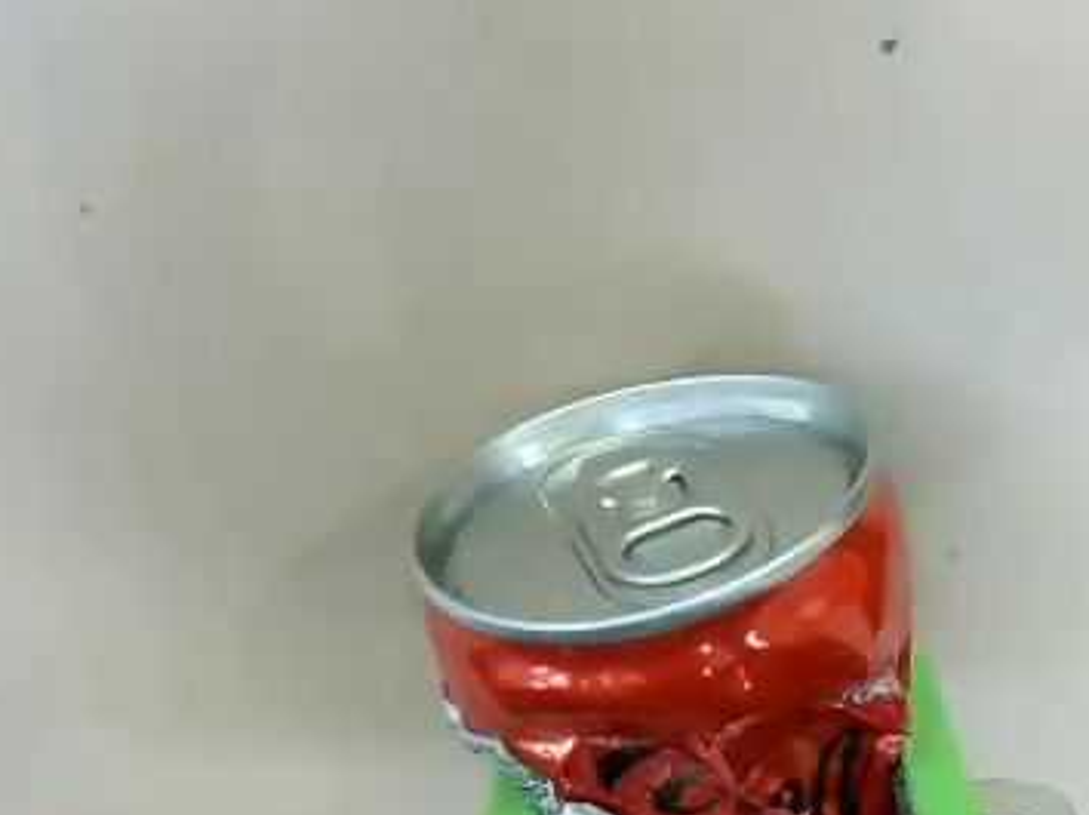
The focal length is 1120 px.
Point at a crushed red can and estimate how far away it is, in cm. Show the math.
Pixel: (666, 570)
Edge pixels: (524, 785), (906, 721)
Apparent span = √((906 - 524)² + (785 - 721)²) = 387 px
Real span ≈ 4.2 cm
Distance from the camera = focal length × real span / apparent span = 1120 × 4.2 / 387 = 12.2 cm
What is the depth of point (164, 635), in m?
0.147
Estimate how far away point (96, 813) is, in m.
0.158
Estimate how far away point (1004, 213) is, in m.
0.137
